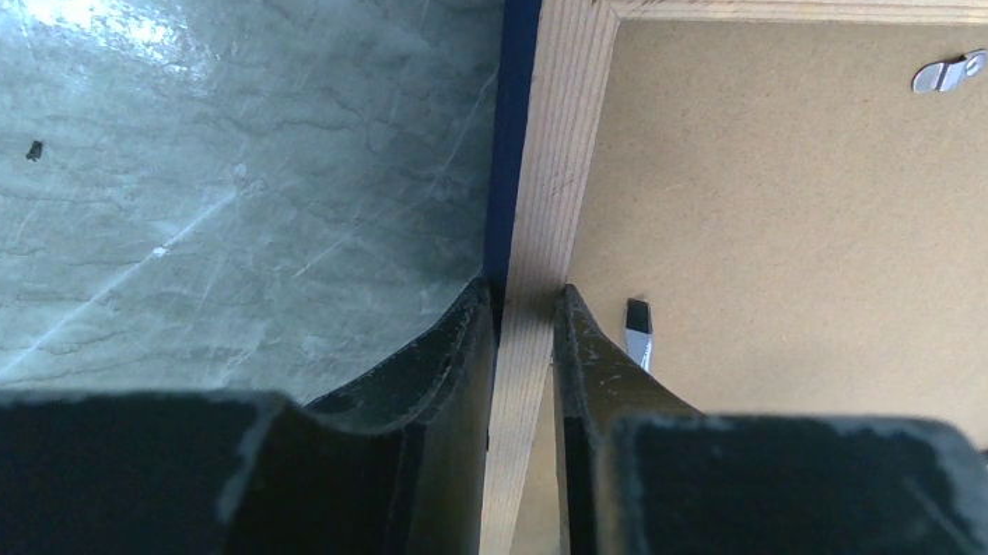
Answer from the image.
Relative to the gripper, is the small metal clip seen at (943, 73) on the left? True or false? False
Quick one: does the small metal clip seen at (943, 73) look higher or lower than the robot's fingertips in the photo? Higher
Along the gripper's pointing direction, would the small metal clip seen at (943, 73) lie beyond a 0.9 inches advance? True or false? True
